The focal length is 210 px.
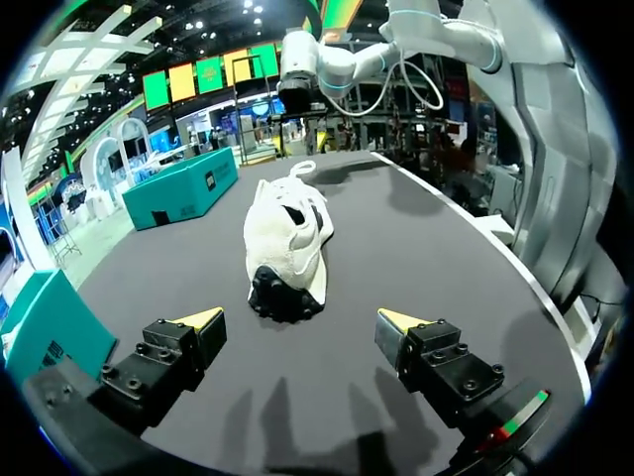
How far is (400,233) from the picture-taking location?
1.098 ft

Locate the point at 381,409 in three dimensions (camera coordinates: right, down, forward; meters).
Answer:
(0.060, 0.142, 0.120)

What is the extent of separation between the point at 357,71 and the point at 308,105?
261mm

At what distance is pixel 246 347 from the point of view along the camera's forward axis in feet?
0.632

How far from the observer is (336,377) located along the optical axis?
6.14 inches

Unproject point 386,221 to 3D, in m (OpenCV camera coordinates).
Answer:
(0.146, -0.028, 0.374)

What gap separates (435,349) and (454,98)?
12.311 ft

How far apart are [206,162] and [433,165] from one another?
3082mm

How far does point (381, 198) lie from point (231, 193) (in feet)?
1.552

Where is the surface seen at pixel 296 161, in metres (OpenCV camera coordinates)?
(-0.058, -0.362, 0.964)

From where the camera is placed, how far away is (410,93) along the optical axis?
77.15 inches

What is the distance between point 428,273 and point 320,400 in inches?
8.09

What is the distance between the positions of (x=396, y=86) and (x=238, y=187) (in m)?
2.445

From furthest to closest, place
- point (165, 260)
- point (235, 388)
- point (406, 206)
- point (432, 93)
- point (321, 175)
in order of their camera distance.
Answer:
point (432, 93) → point (321, 175) → point (406, 206) → point (165, 260) → point (235, 388)

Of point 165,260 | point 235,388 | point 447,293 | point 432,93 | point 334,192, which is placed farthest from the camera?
point 432,93

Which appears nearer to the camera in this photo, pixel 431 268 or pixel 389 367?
pixel 389 367

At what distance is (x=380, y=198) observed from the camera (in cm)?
46.5

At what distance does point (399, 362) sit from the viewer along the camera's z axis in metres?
0.076

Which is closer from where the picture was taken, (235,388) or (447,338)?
(447,338)

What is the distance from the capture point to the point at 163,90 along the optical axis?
3503mm

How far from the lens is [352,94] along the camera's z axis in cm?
203.9

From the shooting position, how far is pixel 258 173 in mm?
854

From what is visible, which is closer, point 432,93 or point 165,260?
point 165,260
